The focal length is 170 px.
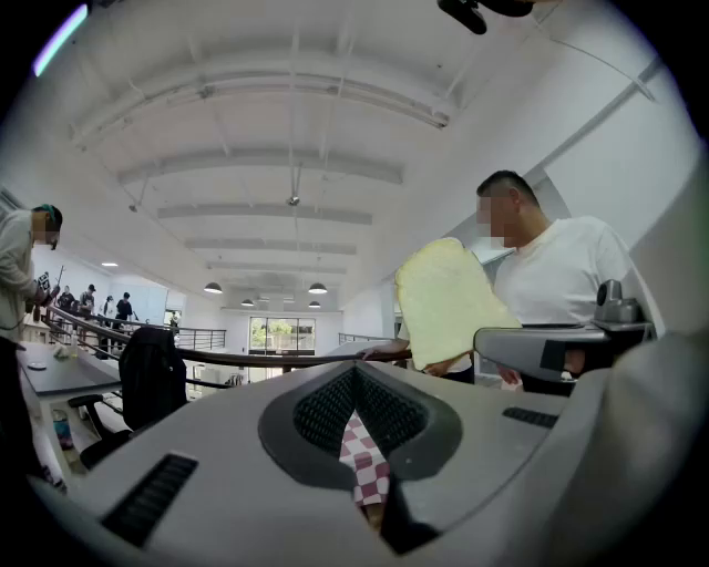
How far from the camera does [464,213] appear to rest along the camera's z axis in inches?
56.84

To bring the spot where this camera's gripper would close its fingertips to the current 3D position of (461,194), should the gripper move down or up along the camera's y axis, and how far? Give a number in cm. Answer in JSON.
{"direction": "up", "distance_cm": 96.2}

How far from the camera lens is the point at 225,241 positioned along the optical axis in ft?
14.14

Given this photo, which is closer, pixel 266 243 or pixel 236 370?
pixel 266 243

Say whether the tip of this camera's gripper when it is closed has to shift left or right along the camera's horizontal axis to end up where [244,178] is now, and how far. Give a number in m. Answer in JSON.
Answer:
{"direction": "left", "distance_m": 2.034}

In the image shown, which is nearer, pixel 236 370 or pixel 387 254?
pixel 387 254

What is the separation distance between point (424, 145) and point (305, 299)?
22.239ft

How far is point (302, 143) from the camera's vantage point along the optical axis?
1981 millimetres

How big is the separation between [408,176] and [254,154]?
2509 mm

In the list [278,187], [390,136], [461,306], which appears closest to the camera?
[461,306]

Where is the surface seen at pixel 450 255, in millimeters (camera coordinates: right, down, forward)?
(98, -26, 157)

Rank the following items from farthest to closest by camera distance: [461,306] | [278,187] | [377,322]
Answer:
[377,322] > [278,187] > [461,306]

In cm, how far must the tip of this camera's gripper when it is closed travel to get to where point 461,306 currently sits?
9.7

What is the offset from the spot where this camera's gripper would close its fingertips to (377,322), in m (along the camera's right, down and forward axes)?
(0.575, 1.024, 4.054)

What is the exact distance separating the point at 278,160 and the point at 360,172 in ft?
4.25

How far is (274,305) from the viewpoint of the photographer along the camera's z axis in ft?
22.42

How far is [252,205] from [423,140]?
3.52 metres

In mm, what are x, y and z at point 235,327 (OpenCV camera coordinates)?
(-5664, 2226, 6840)

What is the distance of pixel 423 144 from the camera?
199.5 cm

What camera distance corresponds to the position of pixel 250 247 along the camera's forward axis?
452.0cm

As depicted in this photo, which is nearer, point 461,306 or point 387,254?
point 461,306

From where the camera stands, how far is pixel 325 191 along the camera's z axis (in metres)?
3.04

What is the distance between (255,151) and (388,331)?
14.216ft

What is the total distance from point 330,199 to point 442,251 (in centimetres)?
359.3

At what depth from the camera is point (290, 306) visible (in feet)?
23.21

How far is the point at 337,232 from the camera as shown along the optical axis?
4.37 meters

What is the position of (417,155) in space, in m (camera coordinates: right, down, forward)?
(0.998, -1.996, 2.204)
